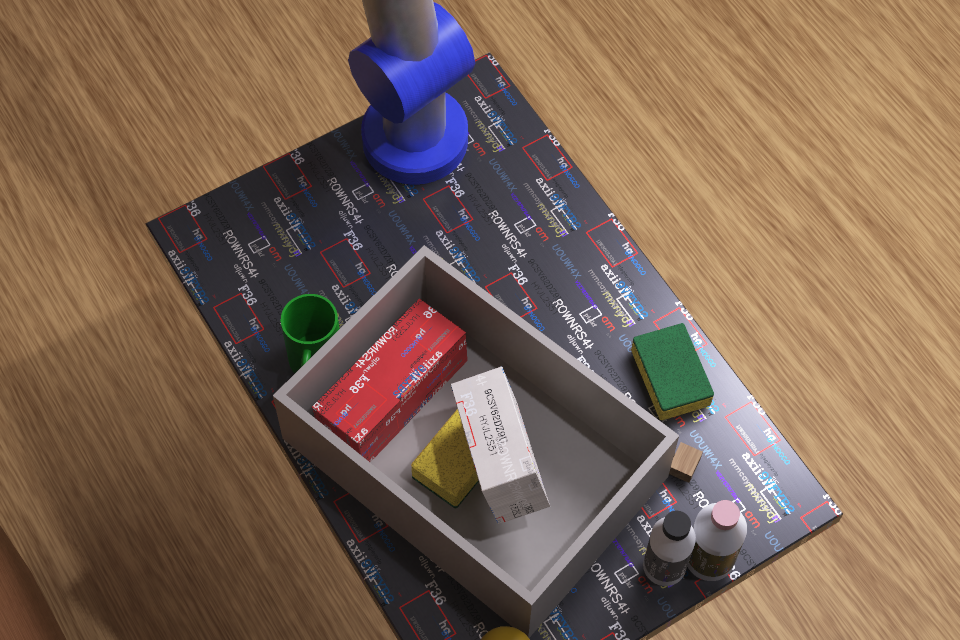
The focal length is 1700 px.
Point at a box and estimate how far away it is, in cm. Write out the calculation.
Location: (393, 380)
Opposite edges: (339, 436), (451, 322)
Span in pixels = √((451 - 339)² + (436 - 322)²) = 160 px
Real span ≈ 19.4 cm
Depth = focal length × real span / span in pixels = 1700 × 19.4 / 160 = 206.1 cm
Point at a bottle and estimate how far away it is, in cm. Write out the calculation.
Location: (717, 540)
Opposite edges: (695, 533), (740, 548)
Span in pixels = √((740 - 695)² + (548 - 533)²) = 47 px
Real span ≈ 5.2 cm
Depth = focal length × real span / span in pixels = 1700 × 5.2 / 47 = 188.1 cm
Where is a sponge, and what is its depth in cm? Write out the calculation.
Location: (672, 371)
Opposite edges: (656, 331), (689, 411)
Span in pixels = √((689 - 656)² + (411 - 331)²) = 87 px
Real span ≈ 10.7 cm
Depth = focal length × real span / span in pixels = 1700 × 10.7 / 87 = 209.1 cm
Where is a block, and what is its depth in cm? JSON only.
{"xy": [685, 462], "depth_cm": 200.0}
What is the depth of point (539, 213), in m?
2.183
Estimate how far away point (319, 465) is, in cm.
200.4
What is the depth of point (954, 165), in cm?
320.0
